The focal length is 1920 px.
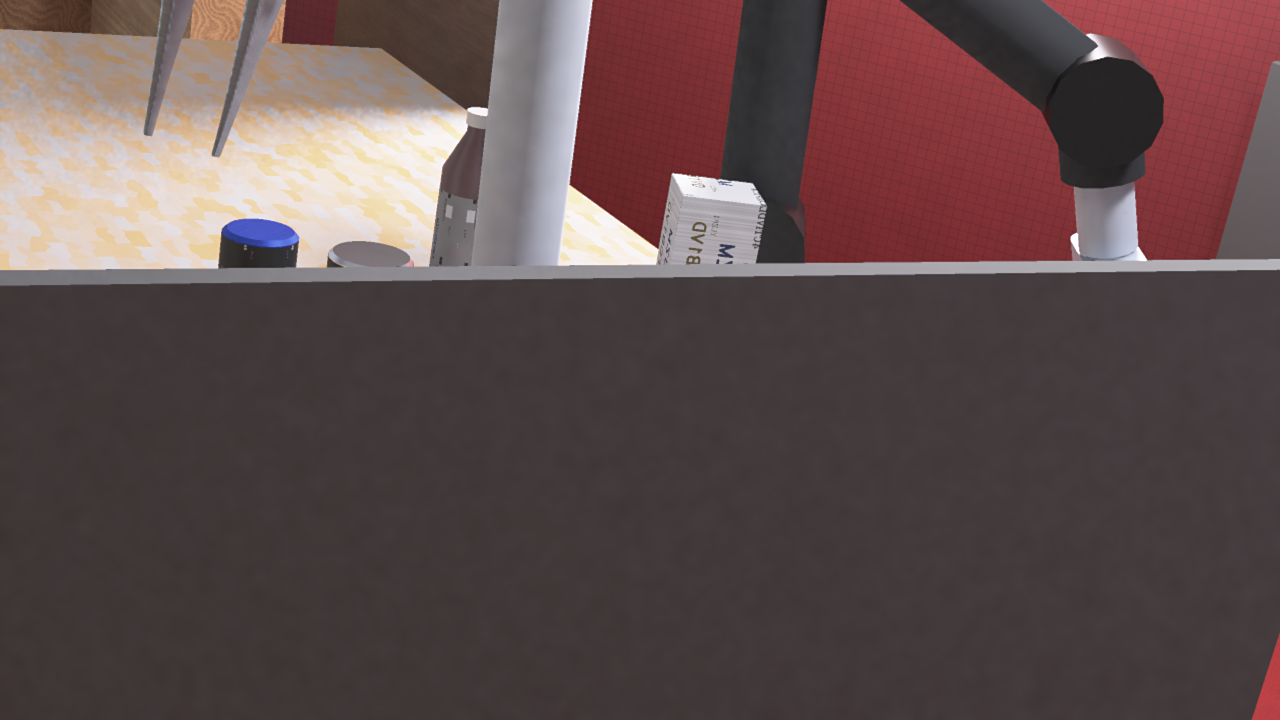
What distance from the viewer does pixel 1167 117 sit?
3.757m

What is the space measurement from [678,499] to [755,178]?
68.7 cm

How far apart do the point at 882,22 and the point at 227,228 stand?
2.552m

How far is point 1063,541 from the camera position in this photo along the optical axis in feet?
4.185

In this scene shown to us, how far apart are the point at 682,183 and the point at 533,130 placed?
240 mm

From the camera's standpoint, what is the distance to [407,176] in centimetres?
230.1

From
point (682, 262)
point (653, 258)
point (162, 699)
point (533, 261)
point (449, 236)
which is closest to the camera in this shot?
point (162, 699)

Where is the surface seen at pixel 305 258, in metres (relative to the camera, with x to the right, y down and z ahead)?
(-0.343, -0.104, 1.968)

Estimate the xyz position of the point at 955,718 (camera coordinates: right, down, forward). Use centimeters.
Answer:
(21.3, 24.2, 129.5)

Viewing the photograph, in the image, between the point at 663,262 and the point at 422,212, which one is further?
the point at 422,212

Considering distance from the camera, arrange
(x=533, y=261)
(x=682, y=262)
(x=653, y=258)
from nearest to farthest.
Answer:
1. (x=533, y=261)
2. (x=682, y=262)
3. (x=653, y=258)

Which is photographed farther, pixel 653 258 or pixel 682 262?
pixel 653 258

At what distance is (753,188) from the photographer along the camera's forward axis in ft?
5.578

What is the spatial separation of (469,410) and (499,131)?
0.505 metres

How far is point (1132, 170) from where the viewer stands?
1705mm

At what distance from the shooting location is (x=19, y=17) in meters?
3.384

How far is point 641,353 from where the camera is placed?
3.457 feet

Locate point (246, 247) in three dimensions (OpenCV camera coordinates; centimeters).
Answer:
(-33.2, -9.5, 162.2)

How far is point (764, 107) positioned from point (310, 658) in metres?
0.841

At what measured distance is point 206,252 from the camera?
1.935 meters

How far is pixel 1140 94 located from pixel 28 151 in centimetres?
122.0

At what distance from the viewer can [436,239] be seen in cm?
188.1
